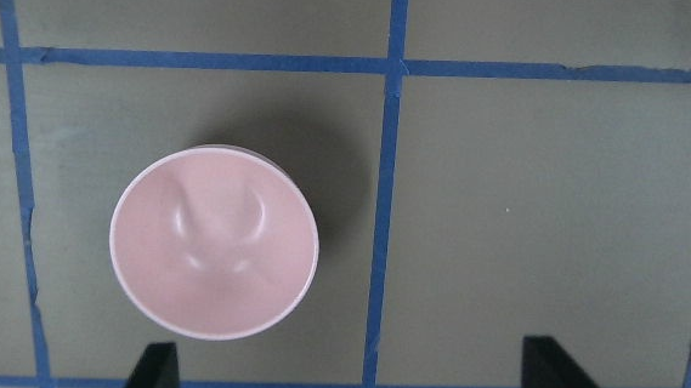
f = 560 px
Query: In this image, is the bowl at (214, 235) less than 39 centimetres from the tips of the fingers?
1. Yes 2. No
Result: 1. Yes
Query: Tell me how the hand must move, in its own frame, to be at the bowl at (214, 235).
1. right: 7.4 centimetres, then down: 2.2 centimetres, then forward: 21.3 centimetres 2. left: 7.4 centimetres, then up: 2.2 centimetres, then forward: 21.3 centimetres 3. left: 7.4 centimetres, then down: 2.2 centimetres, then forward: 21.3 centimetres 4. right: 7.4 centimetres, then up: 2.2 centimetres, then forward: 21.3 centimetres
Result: 3. left: 7.4 centimetres, then down: 2.2 centimetres, then forward: 21.3 centimetres
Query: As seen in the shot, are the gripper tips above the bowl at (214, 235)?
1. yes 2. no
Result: 2. no
